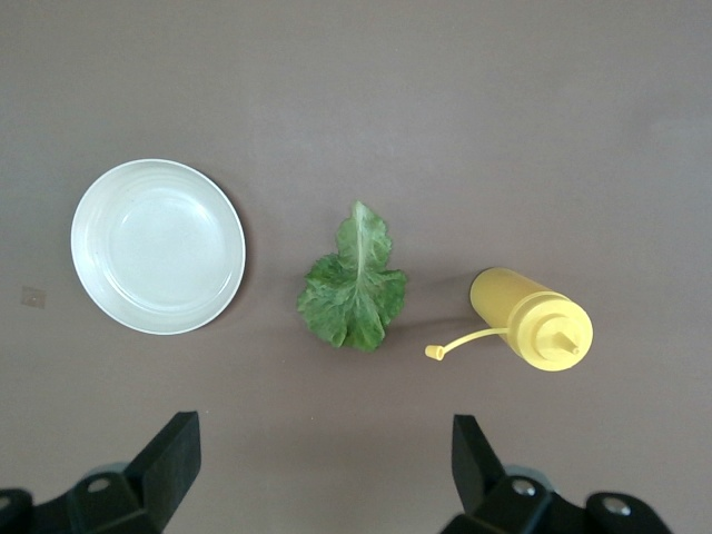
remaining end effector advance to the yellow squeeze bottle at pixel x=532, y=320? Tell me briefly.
Around 17.9 cm to go.
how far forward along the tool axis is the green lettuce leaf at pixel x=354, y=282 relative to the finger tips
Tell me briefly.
That'd be 33.0 cm.
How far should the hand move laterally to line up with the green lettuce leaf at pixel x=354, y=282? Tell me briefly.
It comes to 0.9 cm right.
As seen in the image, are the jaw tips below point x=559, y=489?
No.
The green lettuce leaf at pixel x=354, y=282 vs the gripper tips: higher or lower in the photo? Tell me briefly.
The green lettuce leaf at pixel x=354, y=282 is higher in the photo.
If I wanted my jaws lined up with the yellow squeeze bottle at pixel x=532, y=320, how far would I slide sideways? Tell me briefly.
From here, 15.1 cm right.
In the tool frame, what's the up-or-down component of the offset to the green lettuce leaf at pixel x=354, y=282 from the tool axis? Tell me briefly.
You need 0.7 cm up.
